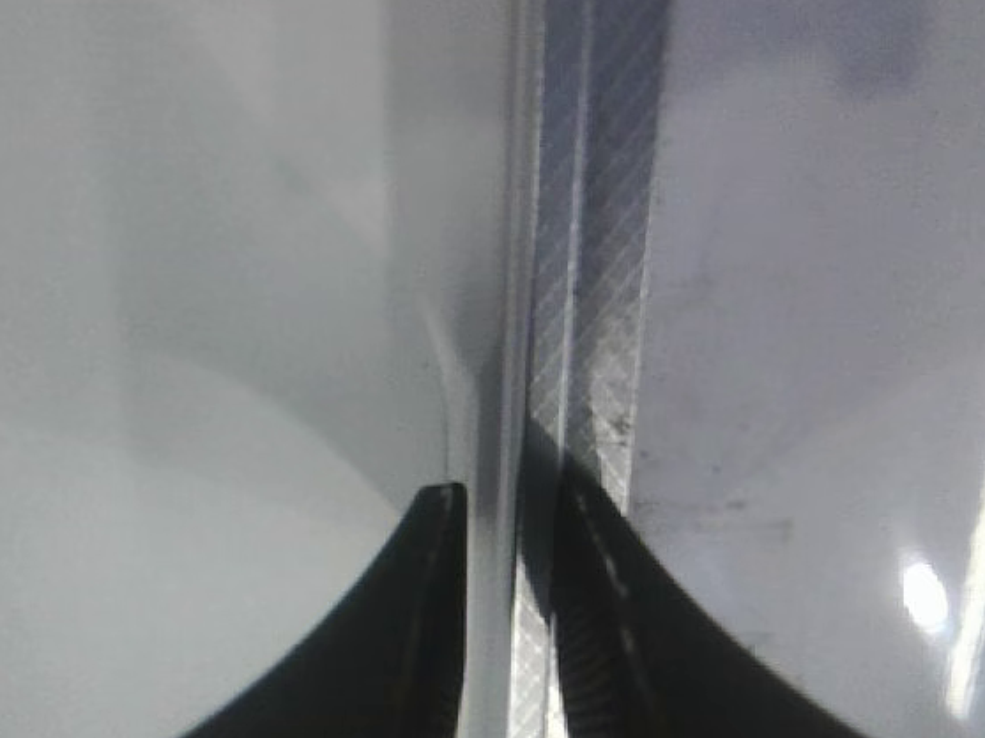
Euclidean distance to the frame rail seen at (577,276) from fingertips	42 mm
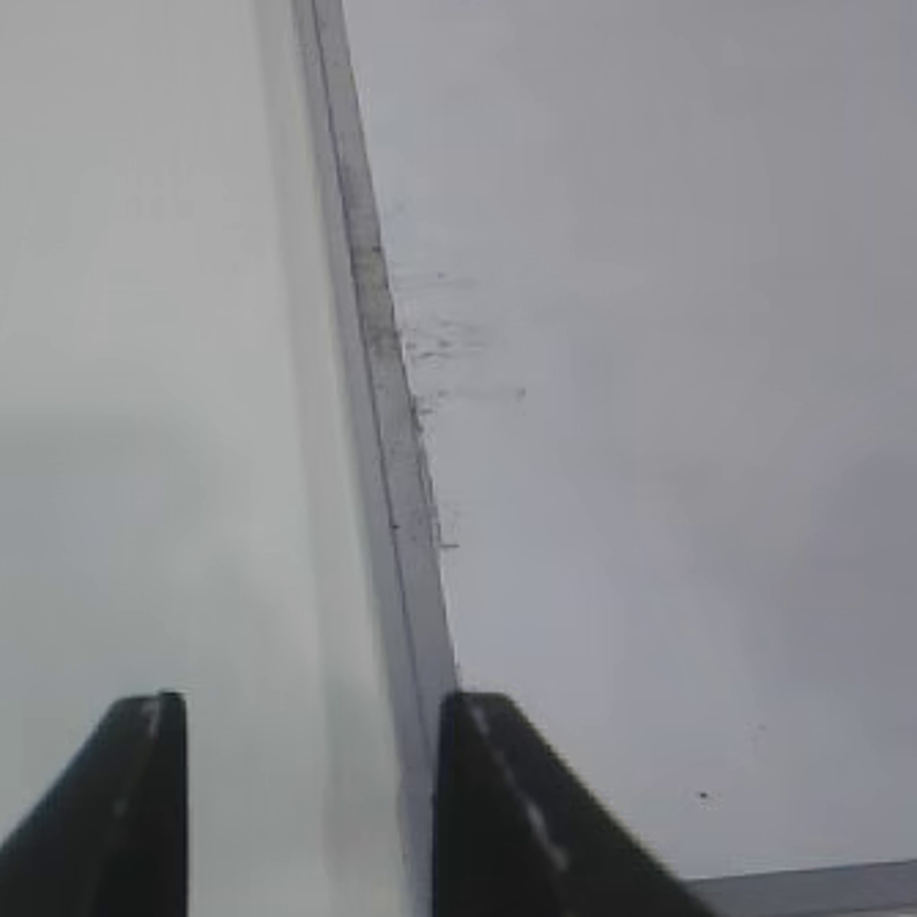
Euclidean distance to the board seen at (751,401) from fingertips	304 mm
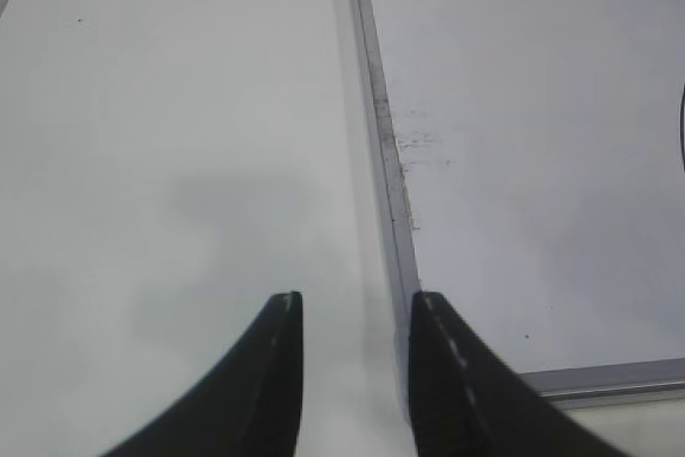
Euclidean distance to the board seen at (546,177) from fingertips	296 mm
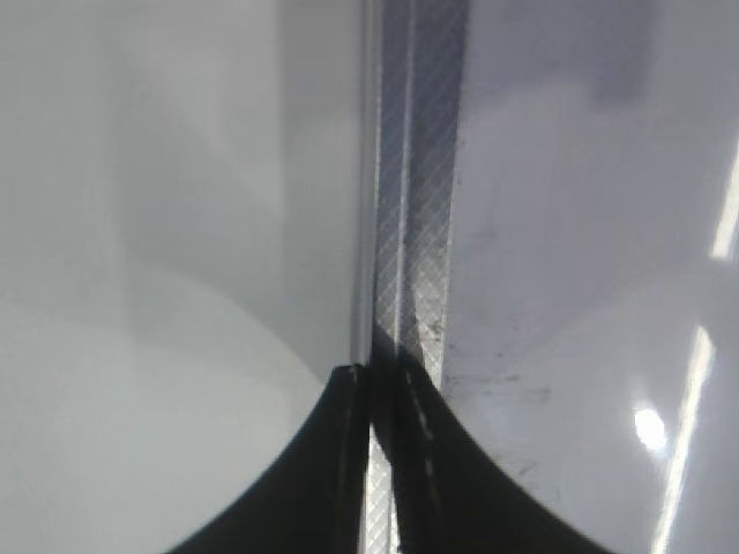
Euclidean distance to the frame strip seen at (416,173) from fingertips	53 mm
